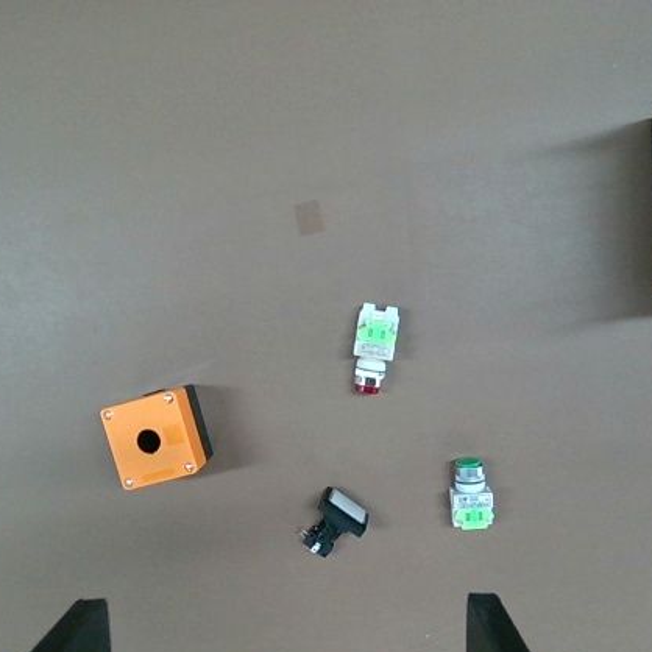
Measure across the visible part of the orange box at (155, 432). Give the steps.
Actual size ~ 7.6 cm
Endpoints: (145, 396), (169, 479)
Size in the image = sqrt((169 - 145)**2 + (479 - 396)**2) = 86 px
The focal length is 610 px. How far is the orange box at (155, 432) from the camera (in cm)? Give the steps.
Depth = focal length * actual size / size in the image = 610 * 7.6 / 86 = 53.9 cm
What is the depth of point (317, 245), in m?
0.573
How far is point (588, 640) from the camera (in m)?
0.607
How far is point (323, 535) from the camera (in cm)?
58.8
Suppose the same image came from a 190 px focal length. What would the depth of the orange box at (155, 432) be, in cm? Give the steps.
Depth = focal length * actual size / size in the image = 190 * 7.6 / 86 = 16.8 cm
